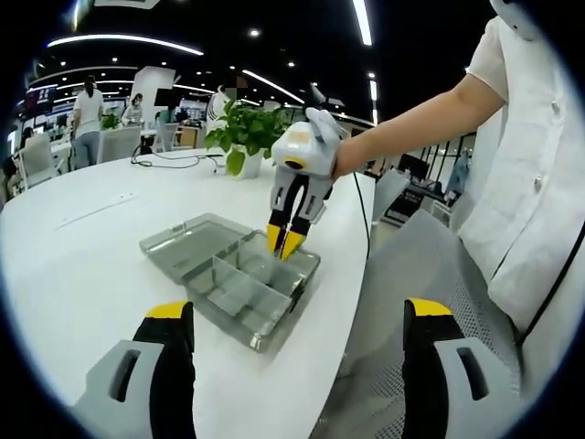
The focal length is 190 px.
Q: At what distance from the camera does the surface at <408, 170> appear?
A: 287.7 centimeters.
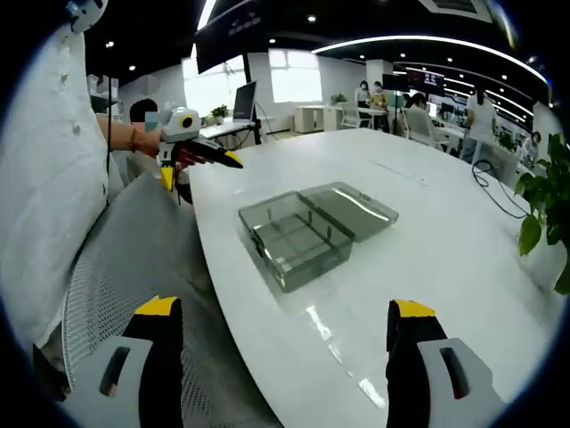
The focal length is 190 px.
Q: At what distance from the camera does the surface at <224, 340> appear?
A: 18.6 centimeters.
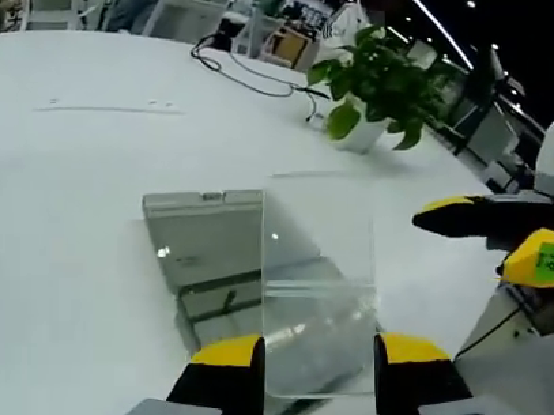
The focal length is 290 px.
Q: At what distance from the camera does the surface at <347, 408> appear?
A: 21.0 centimeters.
